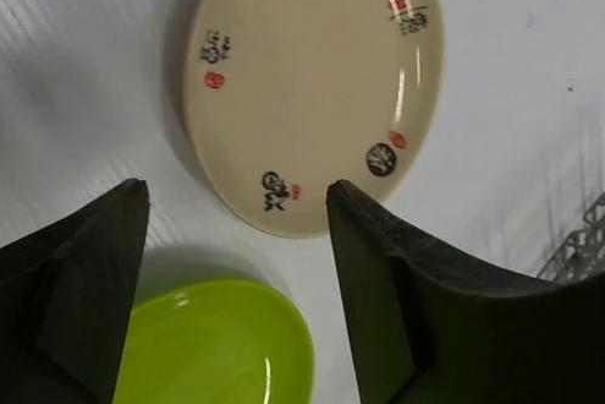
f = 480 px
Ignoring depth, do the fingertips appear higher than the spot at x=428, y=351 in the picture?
Yes
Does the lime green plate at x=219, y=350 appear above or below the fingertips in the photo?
Below
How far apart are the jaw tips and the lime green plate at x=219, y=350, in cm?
Roughly 11 centimetres
